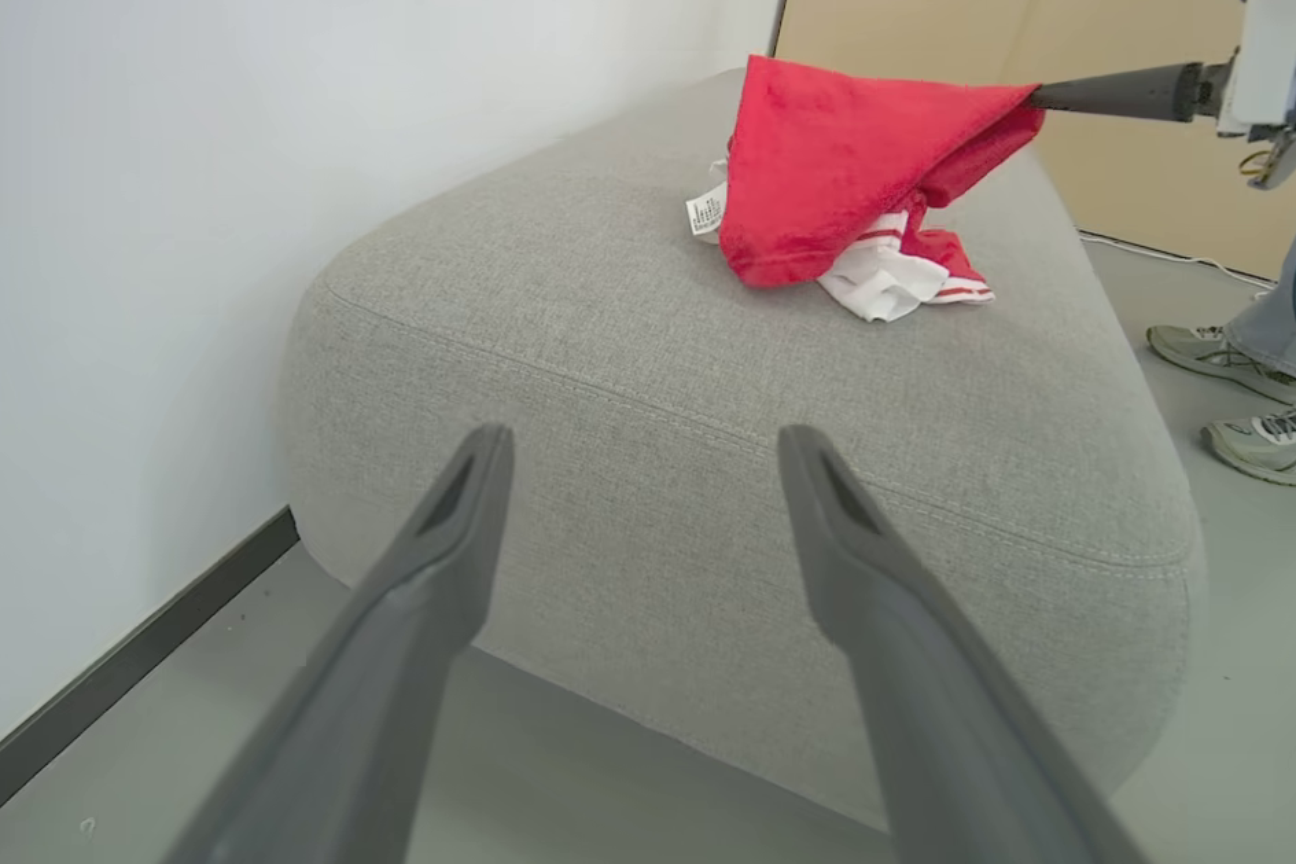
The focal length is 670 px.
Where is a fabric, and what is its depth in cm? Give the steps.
Location: (648, 374)
Endpoints: (365, 236), (1199, 598)
Span in pixels = √((1199 - 365)² + (598 - 236)²) = 909 px
Physical span ≈ 47.9 cm
Distance = focal length × physical span / span in pixels = 670 × 47.9 / 909 = 35.3 cm
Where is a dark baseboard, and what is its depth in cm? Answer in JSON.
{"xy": [19, 756], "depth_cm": 41.4}
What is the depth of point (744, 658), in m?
0.34
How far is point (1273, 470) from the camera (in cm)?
88.5
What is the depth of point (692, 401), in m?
0.33
